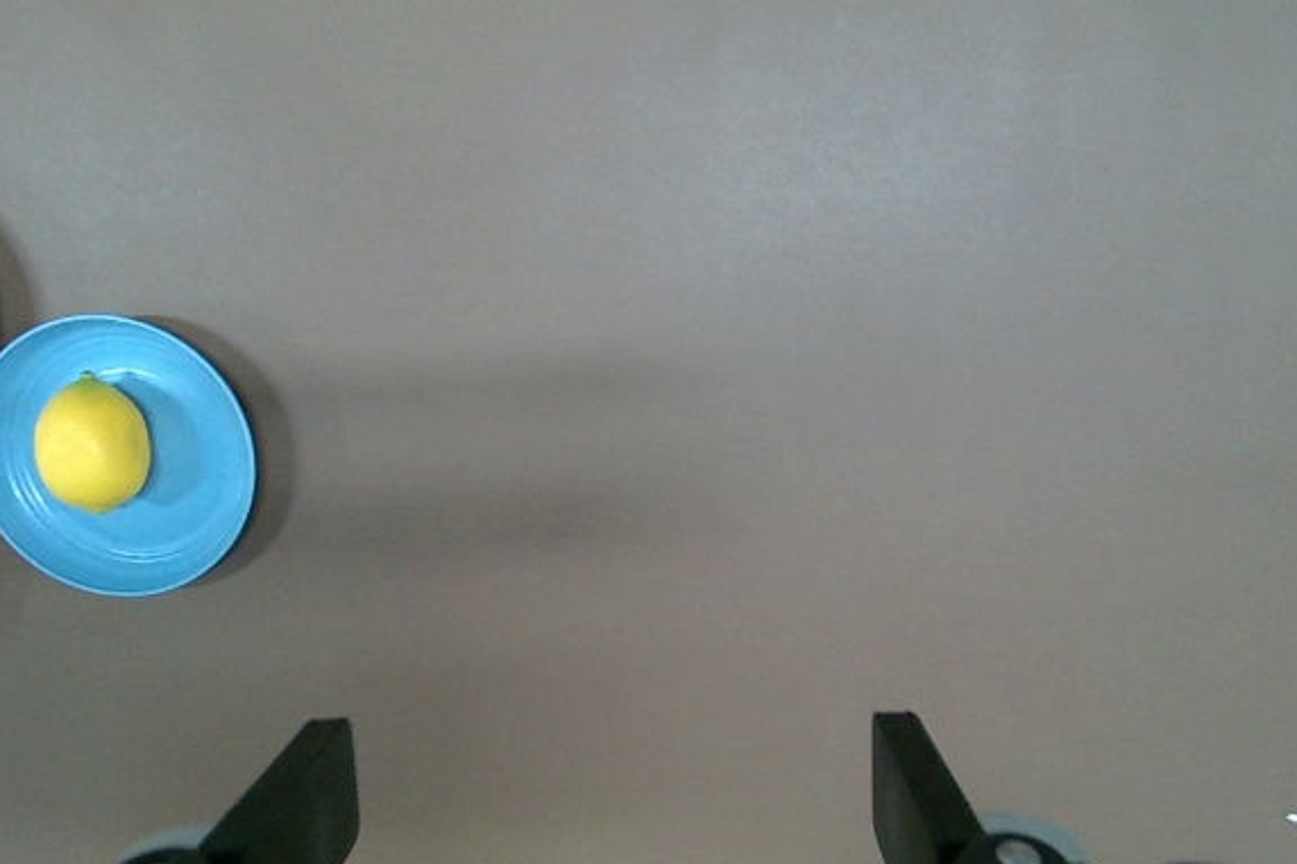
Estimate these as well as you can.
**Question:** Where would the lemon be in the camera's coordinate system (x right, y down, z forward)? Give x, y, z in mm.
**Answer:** [-371, 19, 554]

